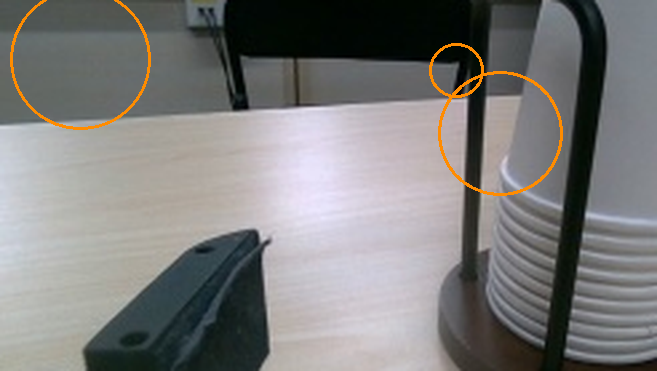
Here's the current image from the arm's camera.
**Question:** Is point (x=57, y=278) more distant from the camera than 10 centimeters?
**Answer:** yes

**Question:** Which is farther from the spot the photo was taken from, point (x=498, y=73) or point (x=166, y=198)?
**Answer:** point (x=498, y=73)

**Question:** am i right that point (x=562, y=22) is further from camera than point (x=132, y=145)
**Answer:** no

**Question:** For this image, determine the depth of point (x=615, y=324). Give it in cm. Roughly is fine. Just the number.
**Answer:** 17

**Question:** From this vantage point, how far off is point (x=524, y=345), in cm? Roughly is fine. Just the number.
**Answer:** 19

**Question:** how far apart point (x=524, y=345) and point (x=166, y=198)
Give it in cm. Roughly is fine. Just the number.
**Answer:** 23

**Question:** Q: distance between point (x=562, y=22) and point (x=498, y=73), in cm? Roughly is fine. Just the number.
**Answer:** 174

